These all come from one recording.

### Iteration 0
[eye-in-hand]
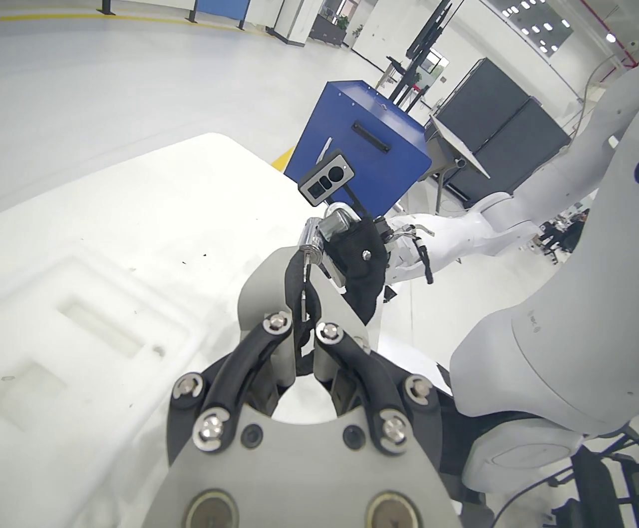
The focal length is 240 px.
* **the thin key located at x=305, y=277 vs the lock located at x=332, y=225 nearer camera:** the thin key
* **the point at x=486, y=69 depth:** 255 centimetres
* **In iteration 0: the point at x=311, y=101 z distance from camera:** 316 centimetres

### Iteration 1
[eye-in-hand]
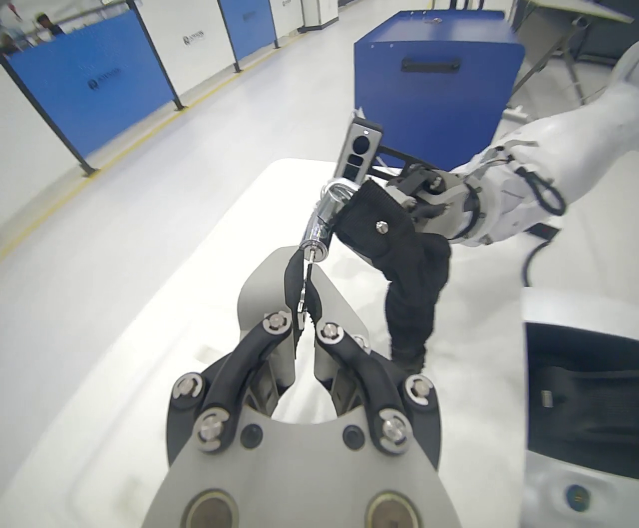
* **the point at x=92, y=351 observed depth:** 108 centimetres
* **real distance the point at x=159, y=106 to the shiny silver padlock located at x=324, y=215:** 362 centimetres
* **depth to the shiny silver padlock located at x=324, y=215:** 14 centimetres
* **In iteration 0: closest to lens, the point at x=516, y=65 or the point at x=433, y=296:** the point at x=433, y=296

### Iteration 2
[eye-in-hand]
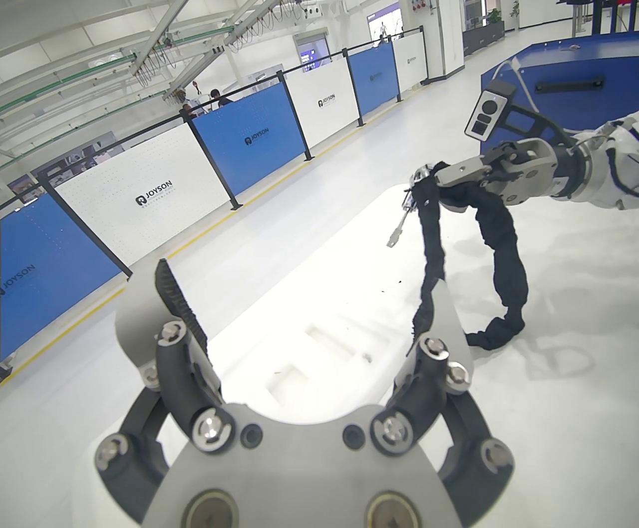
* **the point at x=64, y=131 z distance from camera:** 379 centimetres
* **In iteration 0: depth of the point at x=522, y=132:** 269 centimetres
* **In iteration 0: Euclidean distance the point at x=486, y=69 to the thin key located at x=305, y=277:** 395 centimetres

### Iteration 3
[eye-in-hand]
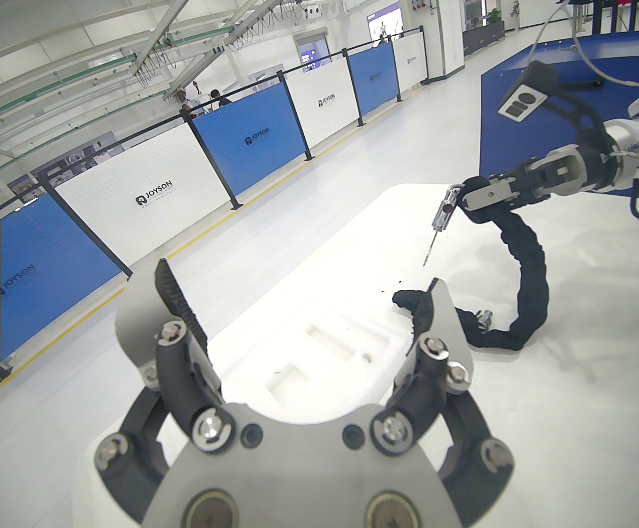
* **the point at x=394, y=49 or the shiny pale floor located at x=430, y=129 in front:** the shiny pale floor located at x=430, y=129
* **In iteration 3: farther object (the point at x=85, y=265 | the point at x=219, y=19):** the point at x=219, y=19
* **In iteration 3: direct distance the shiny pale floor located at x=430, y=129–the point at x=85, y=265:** 399 centimetres
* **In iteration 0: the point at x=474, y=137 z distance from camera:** 296 centimetres
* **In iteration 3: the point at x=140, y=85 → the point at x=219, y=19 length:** 207 centimetres
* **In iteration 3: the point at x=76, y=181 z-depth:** 190 centimetres
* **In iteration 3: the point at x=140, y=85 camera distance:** 450 centimetres
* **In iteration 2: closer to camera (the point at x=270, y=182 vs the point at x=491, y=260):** the point at x=491, y=260
